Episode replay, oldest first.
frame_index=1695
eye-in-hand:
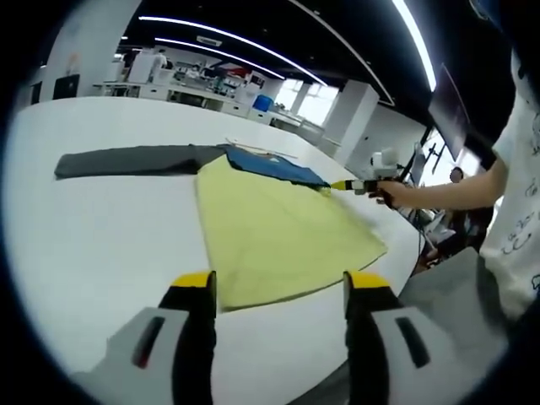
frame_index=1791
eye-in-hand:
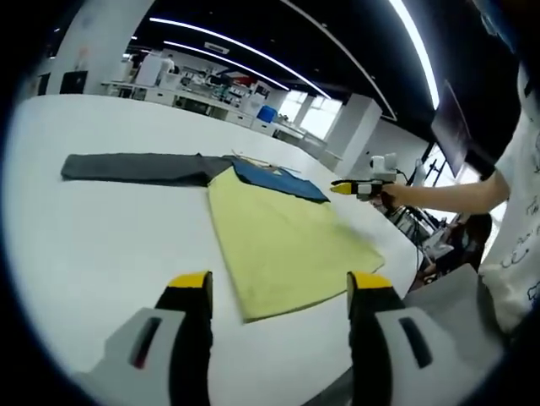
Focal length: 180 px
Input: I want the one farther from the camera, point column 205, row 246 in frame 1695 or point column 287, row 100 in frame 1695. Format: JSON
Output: {"result": "point column 287, row 100 in frame 1695"}
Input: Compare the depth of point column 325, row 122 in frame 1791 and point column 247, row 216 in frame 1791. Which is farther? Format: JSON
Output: {"result": "point column 325, row 122 in frame 1791"}
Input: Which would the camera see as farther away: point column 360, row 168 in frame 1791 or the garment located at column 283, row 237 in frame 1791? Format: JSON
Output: {"result": "point column 360, row 168 in frame 1791"}
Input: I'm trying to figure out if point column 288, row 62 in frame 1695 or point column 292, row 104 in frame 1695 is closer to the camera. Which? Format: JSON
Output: {"result": "point column 288, row 62 in frame 1695"}
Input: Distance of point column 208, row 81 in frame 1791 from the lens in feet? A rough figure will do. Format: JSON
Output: {"result_ft": 15}
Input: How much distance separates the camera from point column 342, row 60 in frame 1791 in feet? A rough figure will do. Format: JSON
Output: {"result_ft": 10}
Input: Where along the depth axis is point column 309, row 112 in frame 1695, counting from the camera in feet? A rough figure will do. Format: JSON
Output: {"result_ft": 19}
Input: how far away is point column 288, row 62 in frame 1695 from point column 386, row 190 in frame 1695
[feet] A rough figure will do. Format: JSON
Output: {"result_ft": 19}
